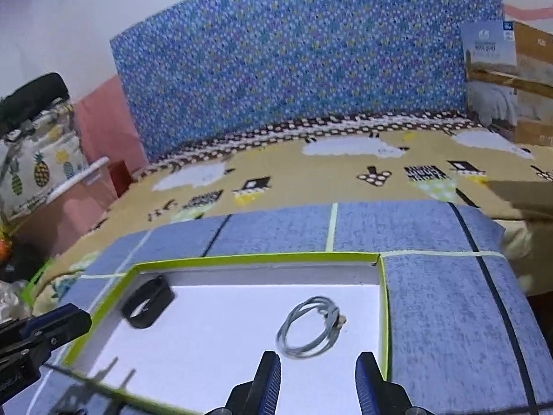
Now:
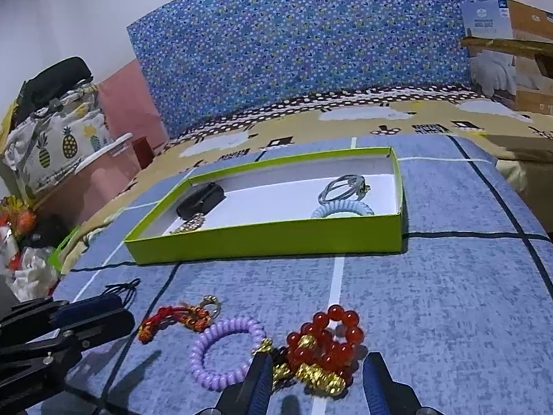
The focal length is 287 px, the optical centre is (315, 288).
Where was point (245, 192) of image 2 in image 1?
[199, 290]
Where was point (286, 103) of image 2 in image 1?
[269, 129]
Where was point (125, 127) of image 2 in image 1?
[104, 148]
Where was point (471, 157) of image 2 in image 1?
[479, 246]
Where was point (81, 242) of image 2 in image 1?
[49, 286]
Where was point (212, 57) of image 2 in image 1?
[194, 76]
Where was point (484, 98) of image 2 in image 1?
[481, 128]
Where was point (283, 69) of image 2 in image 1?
[268, 92]
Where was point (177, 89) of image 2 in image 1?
[157, 109]
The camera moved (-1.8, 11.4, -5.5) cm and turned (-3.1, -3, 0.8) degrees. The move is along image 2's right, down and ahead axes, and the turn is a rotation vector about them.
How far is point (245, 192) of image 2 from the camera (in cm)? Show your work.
Same point in image 1: (199, 290)
Lens distortion: too large to triangulate
Estimated depth ≈ 34.3 cm
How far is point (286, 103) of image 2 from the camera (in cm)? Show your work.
Same point in image 1: (269, 129)
Lens distortion: too large to triangulate
Estimated depth ≈ 118.5 cm
